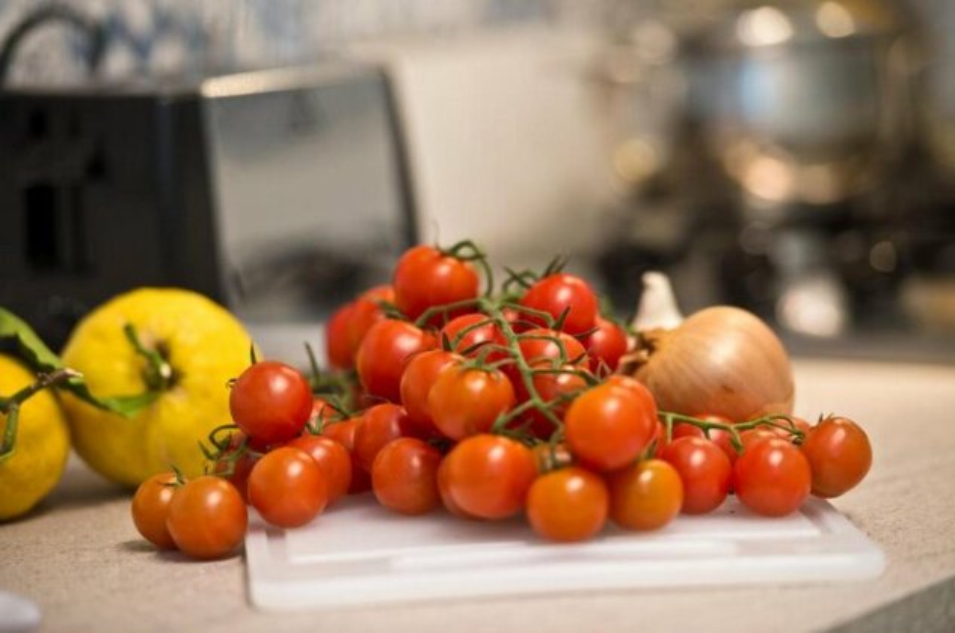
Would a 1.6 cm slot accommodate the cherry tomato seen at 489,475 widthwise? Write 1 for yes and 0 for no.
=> 0
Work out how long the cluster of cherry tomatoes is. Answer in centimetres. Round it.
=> 26 cm
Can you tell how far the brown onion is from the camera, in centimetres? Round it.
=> 93 cm
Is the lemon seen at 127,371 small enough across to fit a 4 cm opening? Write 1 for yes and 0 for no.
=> 0
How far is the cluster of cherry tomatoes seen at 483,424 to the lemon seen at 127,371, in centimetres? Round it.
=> 18 cm
